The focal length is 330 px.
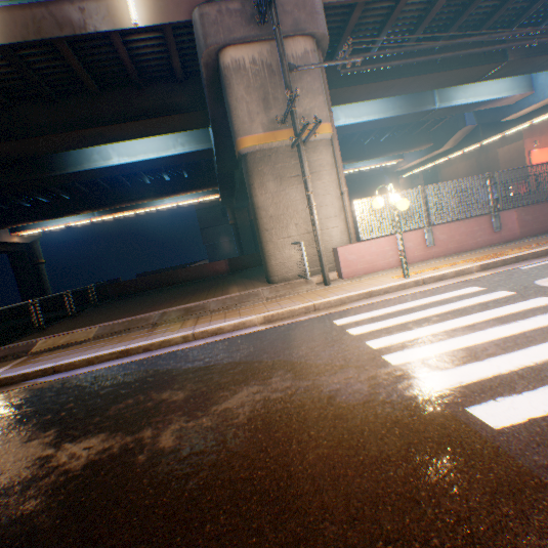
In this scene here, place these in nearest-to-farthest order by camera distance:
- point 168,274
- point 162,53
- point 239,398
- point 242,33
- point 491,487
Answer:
point 491,487, point 239,398, point 242,33, point 162,53, point 168,274

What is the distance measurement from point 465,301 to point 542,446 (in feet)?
13.6

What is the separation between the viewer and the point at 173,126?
15.3 meters

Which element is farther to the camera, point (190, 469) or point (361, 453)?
point (190, 469)

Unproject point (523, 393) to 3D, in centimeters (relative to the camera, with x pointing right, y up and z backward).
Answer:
(228, -109, -303)

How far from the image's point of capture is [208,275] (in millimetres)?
19926

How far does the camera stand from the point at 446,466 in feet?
7.81

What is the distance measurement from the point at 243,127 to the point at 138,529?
34.7ft

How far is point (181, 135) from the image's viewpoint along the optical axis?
765 inches

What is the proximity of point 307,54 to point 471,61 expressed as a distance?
10454mm

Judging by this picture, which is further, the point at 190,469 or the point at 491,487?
the point at 190,469

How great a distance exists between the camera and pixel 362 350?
15.8 feet

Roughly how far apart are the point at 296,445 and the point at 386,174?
1829 inches

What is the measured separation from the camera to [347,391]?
3.72 meters

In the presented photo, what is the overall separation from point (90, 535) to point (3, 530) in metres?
0.89

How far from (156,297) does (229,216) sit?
27.4m

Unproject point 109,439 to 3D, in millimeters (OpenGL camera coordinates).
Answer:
(-1890, -1899, -3748)

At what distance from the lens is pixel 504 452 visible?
240 cm

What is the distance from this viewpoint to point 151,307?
1173cm

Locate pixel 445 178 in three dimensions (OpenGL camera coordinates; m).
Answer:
(21.93, 12.24, -42.22)

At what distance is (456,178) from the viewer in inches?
1586

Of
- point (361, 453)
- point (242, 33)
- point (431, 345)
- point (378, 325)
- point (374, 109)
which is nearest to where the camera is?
point (361, 453)

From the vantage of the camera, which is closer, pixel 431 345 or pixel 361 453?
pixel 361 453
